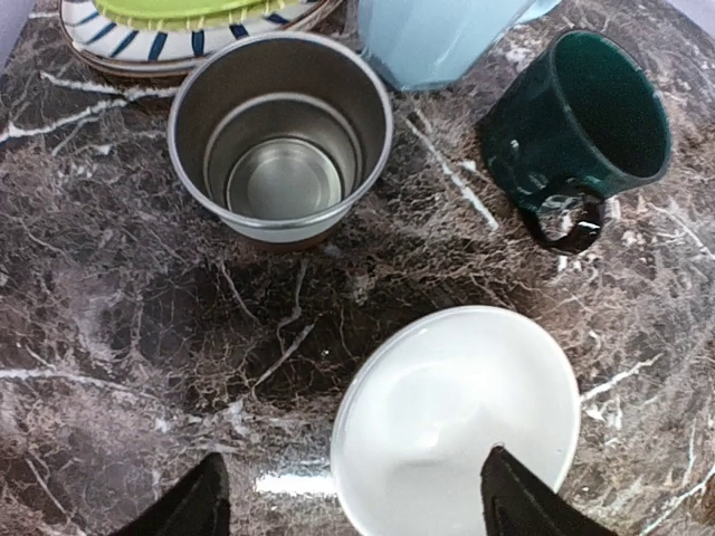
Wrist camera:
The distance between the lens and the white bowl @ column 458, row 424 is one hundred eighty-eight millimetres.
The depth of the striped plate @ column 112, row 27 is one hundred sixty-six millimetres.
The range from the camera to the small grey cup @ column 279, row 134 is two hundred millimetres.
